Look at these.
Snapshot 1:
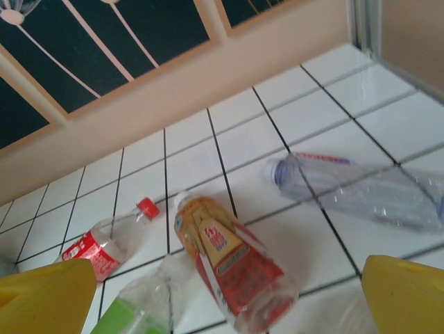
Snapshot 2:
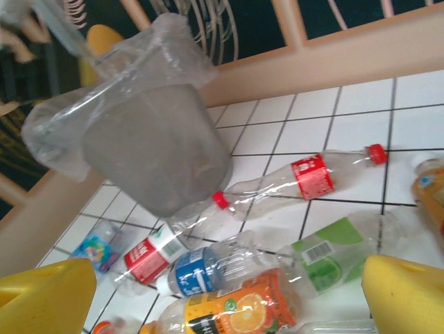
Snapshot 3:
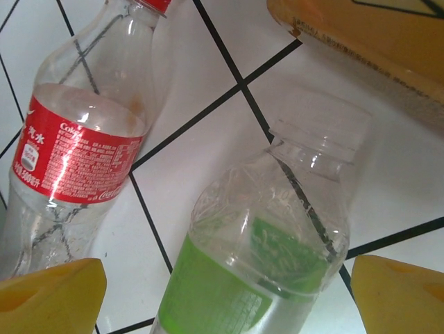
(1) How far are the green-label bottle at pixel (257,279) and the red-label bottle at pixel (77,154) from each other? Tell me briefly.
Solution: Straight line: 10.7 centimeters.
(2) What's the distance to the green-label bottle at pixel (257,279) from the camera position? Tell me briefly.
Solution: Close to 8.7 centimeters.
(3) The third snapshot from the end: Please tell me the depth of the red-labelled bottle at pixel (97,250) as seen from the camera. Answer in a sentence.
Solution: Its depth is about 33.5 centimeters.
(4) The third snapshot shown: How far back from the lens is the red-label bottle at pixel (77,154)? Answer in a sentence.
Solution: Its depth is about 13.7 centimeters.
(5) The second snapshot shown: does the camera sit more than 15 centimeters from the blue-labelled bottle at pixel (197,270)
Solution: yes
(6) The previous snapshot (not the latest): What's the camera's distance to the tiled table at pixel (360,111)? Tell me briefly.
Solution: Somewhere near 50.8 centimeters.
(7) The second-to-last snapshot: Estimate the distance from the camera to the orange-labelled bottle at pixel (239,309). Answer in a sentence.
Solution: It's about 30.1 centimeters away.
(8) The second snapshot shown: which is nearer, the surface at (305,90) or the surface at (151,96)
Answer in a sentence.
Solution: That's the surface at (151,96).
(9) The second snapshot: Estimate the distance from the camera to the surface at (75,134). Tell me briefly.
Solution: Depth: 36.2 centimeters.
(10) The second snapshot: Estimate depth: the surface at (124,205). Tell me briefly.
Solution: Roughly 66.1 centimeters from the viewpoint.
